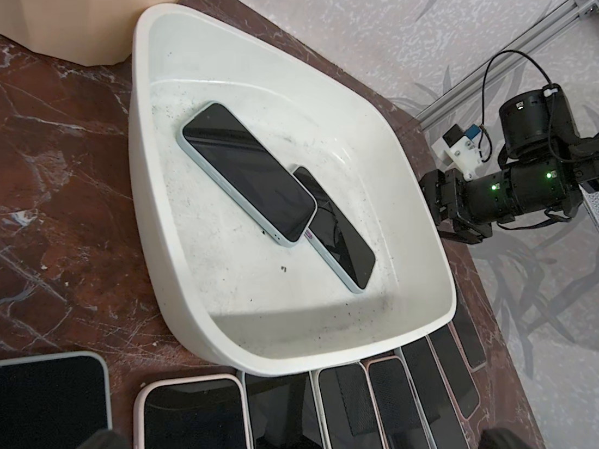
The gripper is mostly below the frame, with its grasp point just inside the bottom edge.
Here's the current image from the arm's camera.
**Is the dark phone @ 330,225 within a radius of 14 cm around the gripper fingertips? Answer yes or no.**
no

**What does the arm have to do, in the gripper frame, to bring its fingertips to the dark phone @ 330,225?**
right by 3.3 cm; down by 8.5 cm; forward by 31.5 cm

